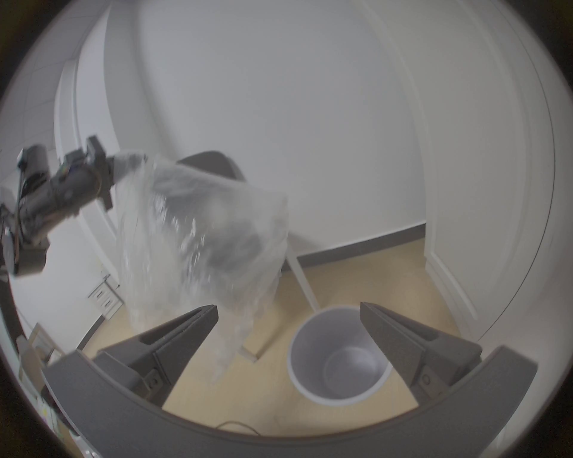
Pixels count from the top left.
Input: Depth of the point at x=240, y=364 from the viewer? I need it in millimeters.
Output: The camera is 499 millimeters from the point at x=240, y=364.
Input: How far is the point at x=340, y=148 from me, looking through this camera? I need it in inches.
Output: About 22.4 inches.
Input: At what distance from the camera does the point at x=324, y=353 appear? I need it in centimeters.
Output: About 39.1 centimeters from the camera.
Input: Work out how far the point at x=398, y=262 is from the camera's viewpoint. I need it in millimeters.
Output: The point at x=398, y=262 sits about 632 millimeters away.
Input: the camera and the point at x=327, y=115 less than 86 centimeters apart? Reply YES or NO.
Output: YES
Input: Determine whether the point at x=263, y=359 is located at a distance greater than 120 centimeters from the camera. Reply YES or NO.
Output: NO
